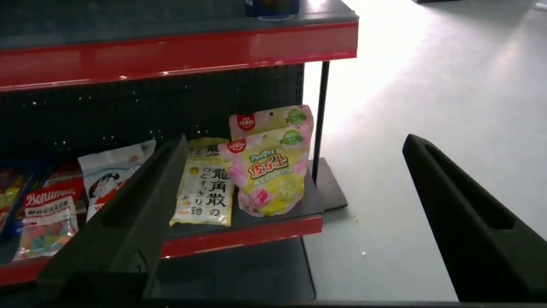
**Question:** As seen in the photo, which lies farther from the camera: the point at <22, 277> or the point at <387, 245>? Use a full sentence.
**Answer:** In this photo, of the point at <22, 277> and the point at <387, 245>, the more distant one is the point at <387, 245>.

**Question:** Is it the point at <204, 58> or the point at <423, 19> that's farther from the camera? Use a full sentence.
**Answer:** Of the point at <204, 58> and the point at <423, 19>, the camera is farther from the point at <423, 19>.

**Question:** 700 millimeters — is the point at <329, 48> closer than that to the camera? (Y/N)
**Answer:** Y.

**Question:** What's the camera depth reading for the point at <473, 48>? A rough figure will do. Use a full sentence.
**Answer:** Along the camera's viewing axis, the point at <473, 48> is 2166 millimeters out.

